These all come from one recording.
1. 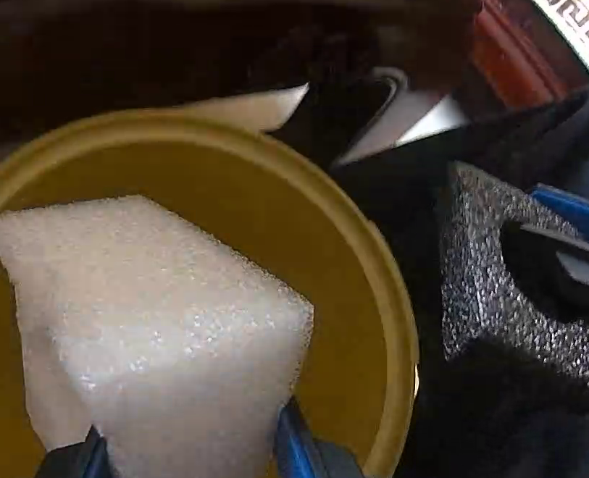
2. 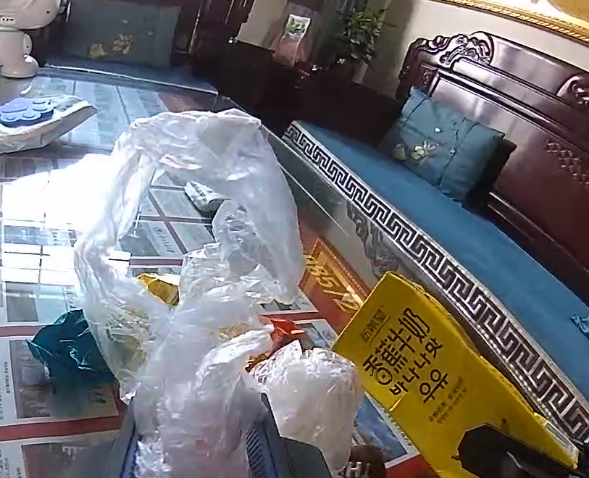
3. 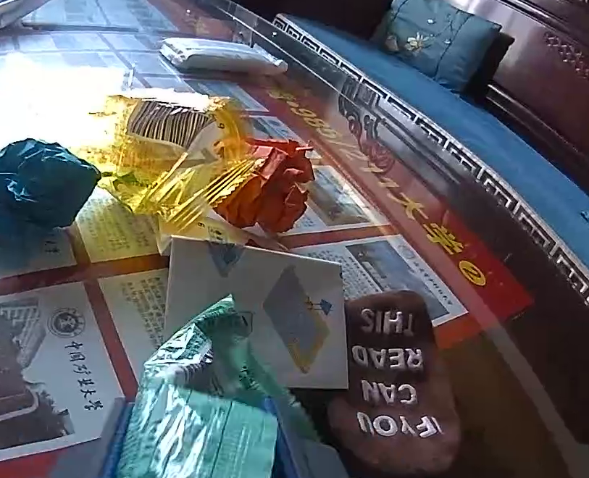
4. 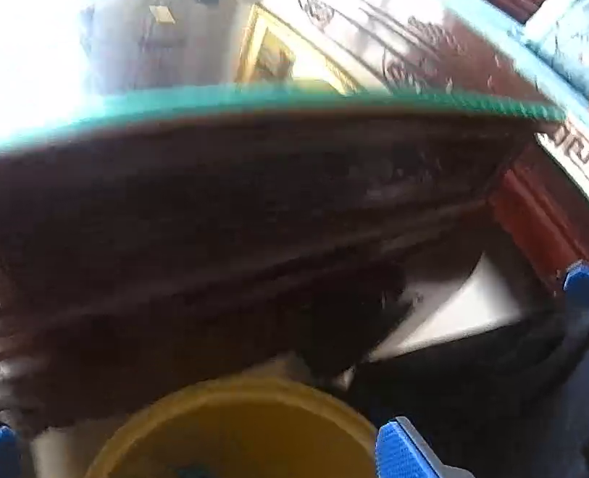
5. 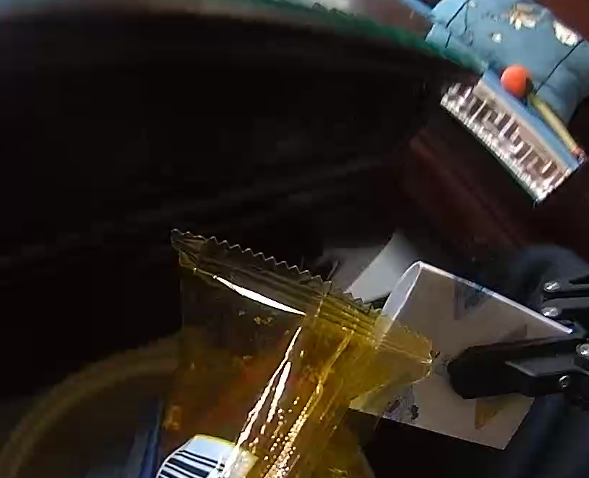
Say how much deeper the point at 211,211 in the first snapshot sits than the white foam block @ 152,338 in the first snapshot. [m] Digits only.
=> 0.26
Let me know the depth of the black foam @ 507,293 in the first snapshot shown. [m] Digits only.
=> 0.10
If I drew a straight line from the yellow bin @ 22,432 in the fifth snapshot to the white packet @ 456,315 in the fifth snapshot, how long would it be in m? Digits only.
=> 0.25
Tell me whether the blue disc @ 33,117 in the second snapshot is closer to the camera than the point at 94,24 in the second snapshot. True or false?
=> True
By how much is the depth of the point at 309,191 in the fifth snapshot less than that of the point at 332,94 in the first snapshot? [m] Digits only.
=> 0.12
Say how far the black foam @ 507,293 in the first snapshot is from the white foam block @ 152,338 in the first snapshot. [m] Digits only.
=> 0.09
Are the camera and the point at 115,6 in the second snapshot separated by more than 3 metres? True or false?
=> False
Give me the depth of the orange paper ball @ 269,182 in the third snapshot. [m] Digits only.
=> 0.21
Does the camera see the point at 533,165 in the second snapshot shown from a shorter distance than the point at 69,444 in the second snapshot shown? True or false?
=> False
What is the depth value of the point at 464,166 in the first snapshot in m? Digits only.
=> 0.14
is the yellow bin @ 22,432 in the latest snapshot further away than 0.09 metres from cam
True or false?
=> True
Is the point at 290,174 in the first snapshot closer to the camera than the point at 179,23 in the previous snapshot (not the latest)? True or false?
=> False
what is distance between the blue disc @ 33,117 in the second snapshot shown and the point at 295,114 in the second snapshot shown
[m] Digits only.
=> 1.29
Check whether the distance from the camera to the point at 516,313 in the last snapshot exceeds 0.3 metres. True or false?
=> False
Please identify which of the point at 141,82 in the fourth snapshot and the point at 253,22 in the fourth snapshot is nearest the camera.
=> point at 141,82 in the fourth snapshot
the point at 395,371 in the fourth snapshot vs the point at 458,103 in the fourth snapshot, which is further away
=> point at 395,371 in the fourth snapshot
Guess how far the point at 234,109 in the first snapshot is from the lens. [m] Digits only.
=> 0.60
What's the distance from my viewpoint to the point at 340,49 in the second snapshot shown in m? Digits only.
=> 2.05
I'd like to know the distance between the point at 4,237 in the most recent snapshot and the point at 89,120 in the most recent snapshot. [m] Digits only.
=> 0.07
